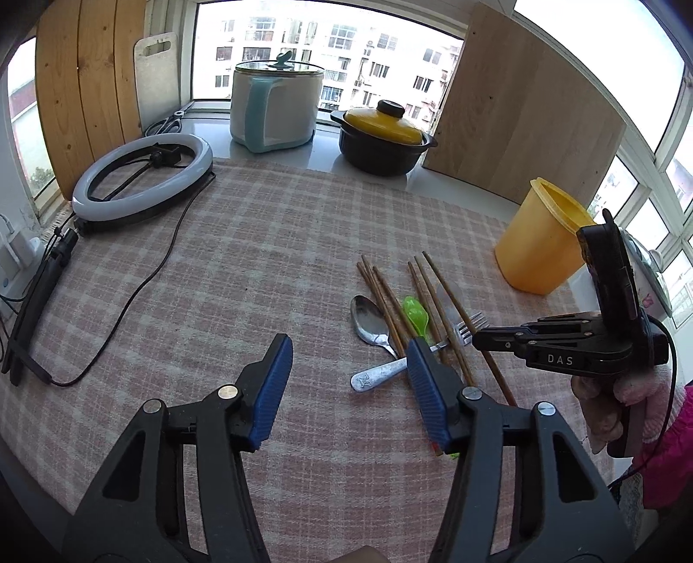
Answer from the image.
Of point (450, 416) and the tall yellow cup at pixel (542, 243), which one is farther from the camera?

the tall yellow cup at pixel (542, 243)

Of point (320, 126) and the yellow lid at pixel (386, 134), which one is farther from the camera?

point (320, 126)

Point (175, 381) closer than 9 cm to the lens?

nope

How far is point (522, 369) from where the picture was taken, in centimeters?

approximately 25.7 cm

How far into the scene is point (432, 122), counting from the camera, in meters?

approximately 0.506 m

